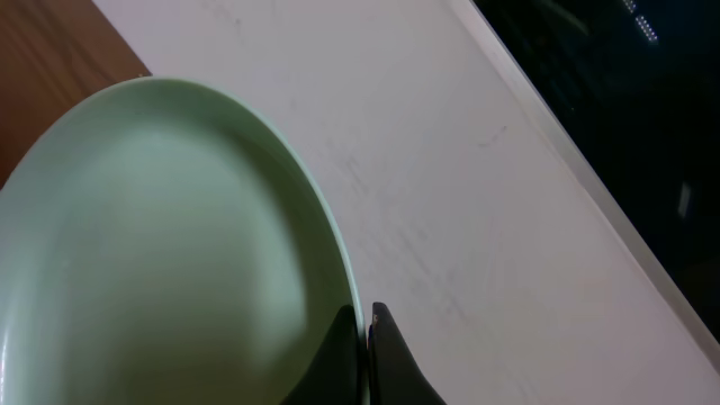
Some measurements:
**Question:** What's the length of the vector from the mint-green plate seen at column 169, row 248 to pixel column 164, row 204?
**Answer:** around 1.7 cm

**Question:** nearer the camera? pixel column 626, row 249 or pixel column 164, row 204
**Answer:** pixel column 164, row 204

**Question:** What's the z-distance of the mint-green plate seen at column 169, row 248 from the camera?
**Answer:** around 14.0 cm

**Question:** Where along the depth axis is pixel column 569, row 203, counting from the camera?
**Answer:** around 46.4 cm

